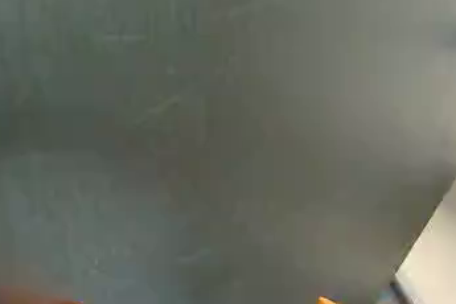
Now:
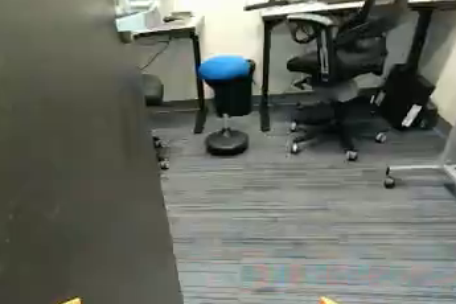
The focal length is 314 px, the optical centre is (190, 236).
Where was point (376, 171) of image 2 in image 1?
hidden
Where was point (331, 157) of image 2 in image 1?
hidden
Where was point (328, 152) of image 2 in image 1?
hidden
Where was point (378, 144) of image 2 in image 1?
hidden
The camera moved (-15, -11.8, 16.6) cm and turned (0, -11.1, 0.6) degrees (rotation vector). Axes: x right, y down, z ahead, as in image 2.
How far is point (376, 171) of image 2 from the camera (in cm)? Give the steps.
Match in image 1: hidden, so can't triangulate
Depth by eye ≈ 185.9 cm
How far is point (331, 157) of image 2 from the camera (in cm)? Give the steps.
Match in image 1: hidden, so can't triangulate
Depth by eye ≈ 203.8 cm
